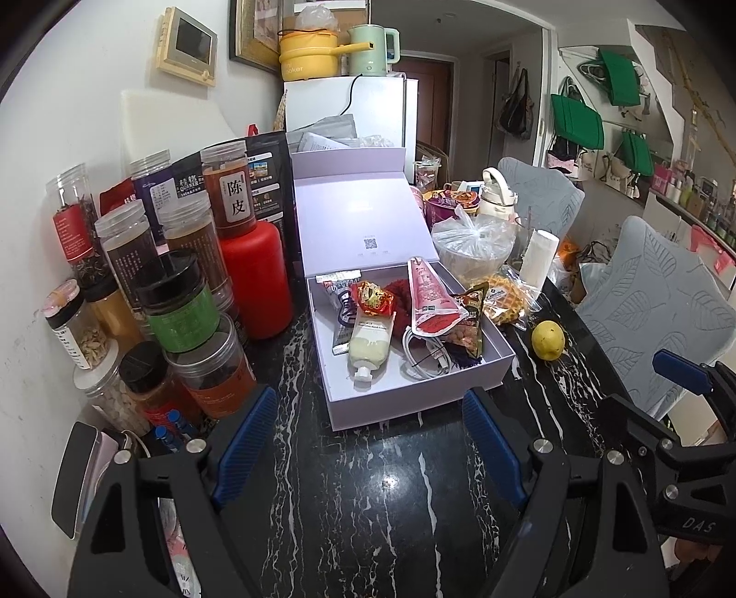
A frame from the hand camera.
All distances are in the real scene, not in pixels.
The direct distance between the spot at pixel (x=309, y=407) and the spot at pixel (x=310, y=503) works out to 4.6in.
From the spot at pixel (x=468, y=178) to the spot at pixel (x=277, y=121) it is 126.6in.
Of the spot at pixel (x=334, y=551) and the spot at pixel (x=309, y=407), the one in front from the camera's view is the spot at pixel (x=334, y=551).
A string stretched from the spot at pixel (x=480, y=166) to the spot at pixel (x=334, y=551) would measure 139.4in.
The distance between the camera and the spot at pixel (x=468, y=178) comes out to 123.1in.
